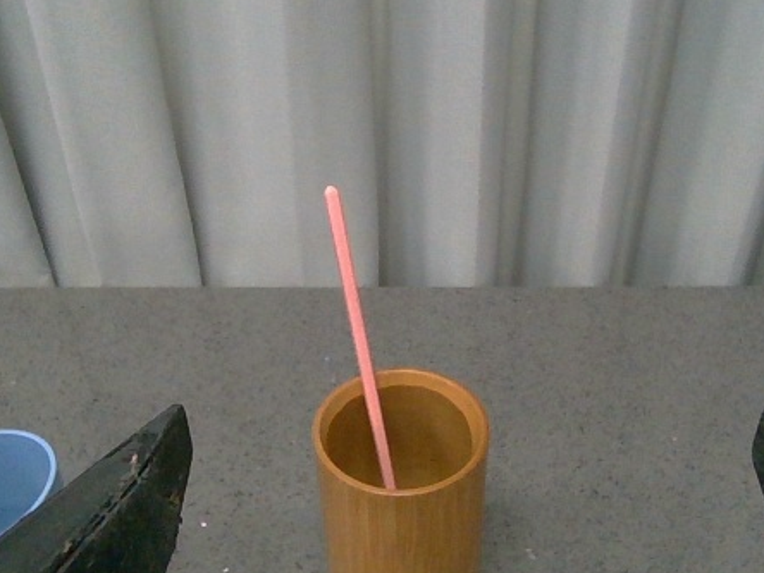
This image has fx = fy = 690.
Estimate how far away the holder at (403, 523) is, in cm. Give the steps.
Actual size ~ 7.0 cm
Edges: (324, 517), (480, 517)
Apparent size = 480 - 324 = 156 px
Depth = focal length * actual size / apparent size = 690 * 7.0 / 156 = 31.0 cm
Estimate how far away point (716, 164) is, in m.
0.614
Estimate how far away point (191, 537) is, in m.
0.413
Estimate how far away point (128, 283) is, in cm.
65.5
